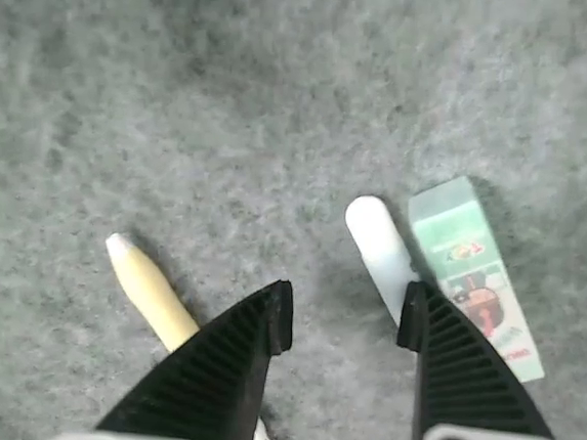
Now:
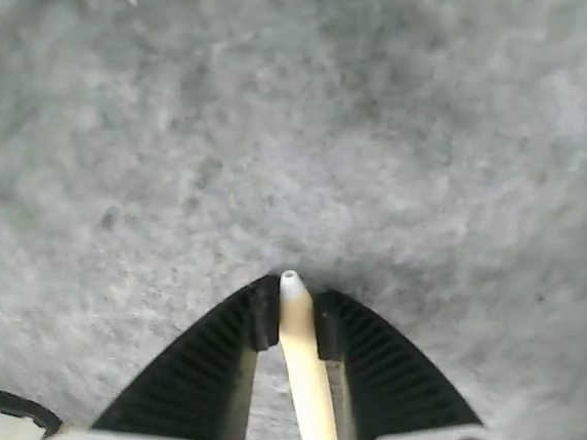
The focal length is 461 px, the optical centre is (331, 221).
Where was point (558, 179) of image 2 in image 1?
[345, 122]
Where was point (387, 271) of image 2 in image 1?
[231, 217]
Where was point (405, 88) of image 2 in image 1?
[221, 48]
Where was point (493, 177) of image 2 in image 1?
[298, 122]
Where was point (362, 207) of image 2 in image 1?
[202, 155]
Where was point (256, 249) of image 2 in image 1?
[115, 203]
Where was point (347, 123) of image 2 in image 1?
[181, 79]
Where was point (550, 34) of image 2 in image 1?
[316, 5]
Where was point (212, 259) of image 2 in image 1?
[77, 216]
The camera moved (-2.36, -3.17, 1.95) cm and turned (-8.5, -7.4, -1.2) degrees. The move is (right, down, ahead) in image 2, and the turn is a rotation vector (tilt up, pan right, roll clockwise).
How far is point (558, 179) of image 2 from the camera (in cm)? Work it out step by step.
Same point in image 1: (345, 122)
Lens distortion: small
With the camera's turn undone = (345, 122) rotated by (8.5, 7.4, 1.2) degrees = (410, 47)
Parallax in x = 410 − 558 = -148 px
Pixels from centre = 410 − 331 = 79 px
Depth = (focal length × move right − pixels from centre × move ahead) / parallax = (461 × (-2.36) − 79 × 1.95) / (-148) = (-1087.96 − 154.05) / (-148) = -1242.01 / (-148) = 8.4 cm
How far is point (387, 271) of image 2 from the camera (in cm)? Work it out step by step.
Same point in image 1: (231, 217)
Lens distortion: small
With the camera's turn undone = (231, 217) rotated by (8.5, 7.4, 1.2) degrees = (292, 147)
Parallax in y = 147 − 271 = -124 px
Pixels from centre = 147 − 221 = -74 px
Depth = (focal length × move down − pixels from centre × move ahead) / parallax = (461 × (-3.17) − (-74) × 1.95) / (-124) = (-1461.37 − (-144.3)) / (-124) = -1317.07 / (-124) = 10.6 cm
